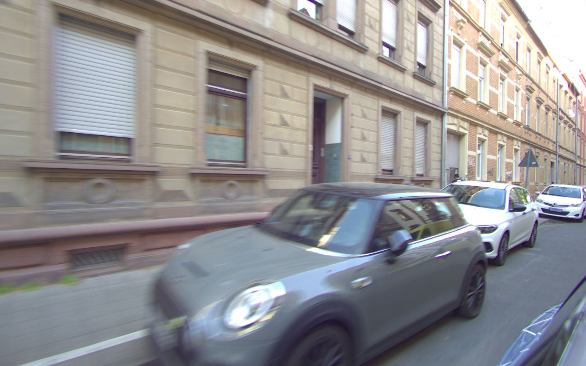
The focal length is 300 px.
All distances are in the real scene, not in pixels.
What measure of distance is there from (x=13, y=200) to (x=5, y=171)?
1.15 ft

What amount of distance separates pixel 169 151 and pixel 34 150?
1.69 m

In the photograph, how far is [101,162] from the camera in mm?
4228

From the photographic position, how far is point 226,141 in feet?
19.7

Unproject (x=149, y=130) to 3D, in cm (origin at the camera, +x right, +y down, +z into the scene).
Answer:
(-218, -73, 472)

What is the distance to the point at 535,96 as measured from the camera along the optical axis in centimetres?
2093

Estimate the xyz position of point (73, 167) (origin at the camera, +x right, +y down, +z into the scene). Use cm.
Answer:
(-290, -16, 407)

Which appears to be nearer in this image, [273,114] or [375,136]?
[273,114]

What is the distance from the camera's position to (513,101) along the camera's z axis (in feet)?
58.0

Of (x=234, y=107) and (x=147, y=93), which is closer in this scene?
(x=147, y=93)

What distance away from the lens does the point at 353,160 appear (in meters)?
8.13

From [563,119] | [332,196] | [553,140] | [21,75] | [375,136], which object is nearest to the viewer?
[332,196]

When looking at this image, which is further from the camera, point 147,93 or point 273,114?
point 273,114

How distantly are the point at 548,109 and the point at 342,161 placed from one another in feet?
82.3

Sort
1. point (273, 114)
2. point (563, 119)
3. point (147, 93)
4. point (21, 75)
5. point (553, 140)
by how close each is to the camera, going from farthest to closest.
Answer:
point (563, 119) > point (553, 140) > point (273, 114) > point (147, 93) > point (21, 75)

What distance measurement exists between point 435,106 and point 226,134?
827 centimetres

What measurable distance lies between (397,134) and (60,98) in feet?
28.4

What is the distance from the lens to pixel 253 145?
609 centimetres

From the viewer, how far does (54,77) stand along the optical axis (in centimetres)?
401

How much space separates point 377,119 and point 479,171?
31.4 ft

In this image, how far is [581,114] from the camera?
3506cm

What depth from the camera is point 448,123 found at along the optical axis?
1187cm

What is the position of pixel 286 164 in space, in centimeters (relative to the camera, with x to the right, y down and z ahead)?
(-5, -32, 660)
